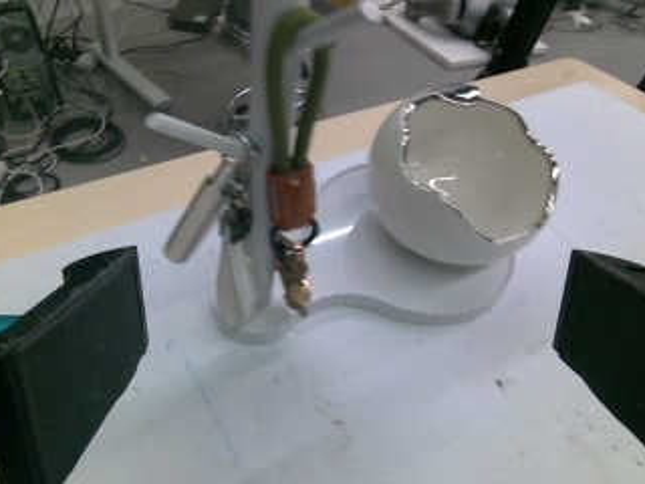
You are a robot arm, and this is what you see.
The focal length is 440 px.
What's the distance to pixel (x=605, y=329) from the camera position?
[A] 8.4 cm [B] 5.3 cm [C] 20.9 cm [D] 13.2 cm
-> [A] 8.4 cm
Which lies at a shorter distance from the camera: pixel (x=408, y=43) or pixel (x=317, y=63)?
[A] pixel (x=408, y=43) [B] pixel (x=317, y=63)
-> [B] pixel (x=317, y=63)
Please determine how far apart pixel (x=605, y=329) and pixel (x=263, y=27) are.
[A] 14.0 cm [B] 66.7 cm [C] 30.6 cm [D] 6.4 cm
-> [A] 14.0 cm
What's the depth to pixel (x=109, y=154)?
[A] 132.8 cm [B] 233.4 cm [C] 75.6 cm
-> [A] 132.8 cm
